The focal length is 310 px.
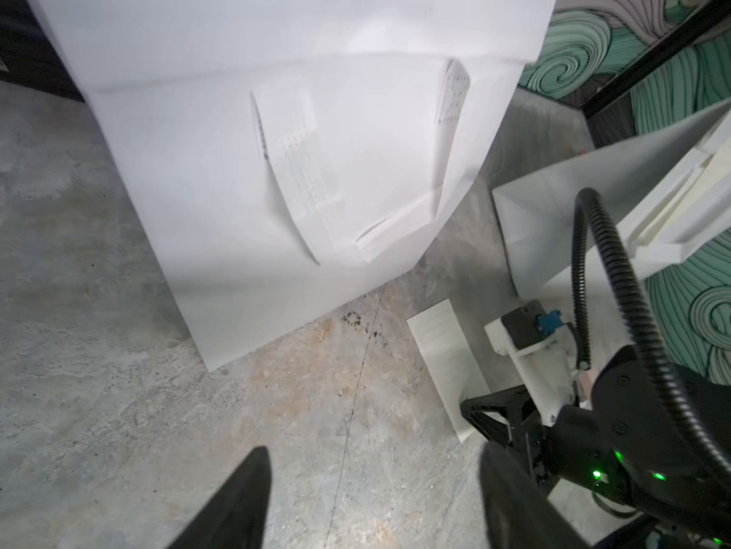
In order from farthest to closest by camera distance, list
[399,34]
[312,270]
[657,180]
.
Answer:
[657,180] > [312,270] > [399,34]

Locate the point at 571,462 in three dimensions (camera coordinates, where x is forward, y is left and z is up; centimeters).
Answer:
(23.4, -16.1, -13.7)

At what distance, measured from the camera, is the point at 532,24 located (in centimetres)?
16.5

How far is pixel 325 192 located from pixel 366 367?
19.9 centimetres

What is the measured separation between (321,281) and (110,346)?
16.8 centimetres

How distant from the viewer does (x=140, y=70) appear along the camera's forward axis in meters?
0.10

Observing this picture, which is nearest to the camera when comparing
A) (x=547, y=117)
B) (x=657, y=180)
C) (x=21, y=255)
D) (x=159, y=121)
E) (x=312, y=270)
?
(x=159, y=121)

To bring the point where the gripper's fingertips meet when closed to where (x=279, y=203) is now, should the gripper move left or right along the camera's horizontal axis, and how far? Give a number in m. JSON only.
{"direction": "left", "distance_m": 0.046}

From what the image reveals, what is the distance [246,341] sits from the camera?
0.827 feet

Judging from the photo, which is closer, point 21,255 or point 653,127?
point 21,255

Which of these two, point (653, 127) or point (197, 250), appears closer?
point (197, 250)

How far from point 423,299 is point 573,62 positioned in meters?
0.64

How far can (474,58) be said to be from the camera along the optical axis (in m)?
0.16

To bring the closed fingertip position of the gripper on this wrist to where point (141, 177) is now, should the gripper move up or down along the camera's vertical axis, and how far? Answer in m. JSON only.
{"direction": "up", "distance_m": 0.086}

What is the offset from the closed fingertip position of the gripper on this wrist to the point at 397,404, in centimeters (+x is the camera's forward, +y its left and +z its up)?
(22.3, -3.1, -7.5)

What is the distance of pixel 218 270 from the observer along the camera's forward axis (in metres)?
0.17

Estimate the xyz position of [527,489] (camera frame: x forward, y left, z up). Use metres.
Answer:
(0.069, -0.037, -0.046)

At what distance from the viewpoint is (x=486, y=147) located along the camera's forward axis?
8.46 inches

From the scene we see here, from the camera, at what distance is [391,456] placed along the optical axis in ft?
0.98

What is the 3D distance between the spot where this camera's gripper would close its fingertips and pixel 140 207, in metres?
0.12

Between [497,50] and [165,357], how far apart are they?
304 millimetres

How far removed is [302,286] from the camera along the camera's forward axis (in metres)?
0.23

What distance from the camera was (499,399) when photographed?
300 millimetres

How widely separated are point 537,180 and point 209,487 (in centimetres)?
48.3

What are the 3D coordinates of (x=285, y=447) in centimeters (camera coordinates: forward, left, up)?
(26.6, 6.9, -14.0)

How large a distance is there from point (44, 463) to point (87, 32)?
258mm

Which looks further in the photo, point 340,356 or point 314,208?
point 340,356
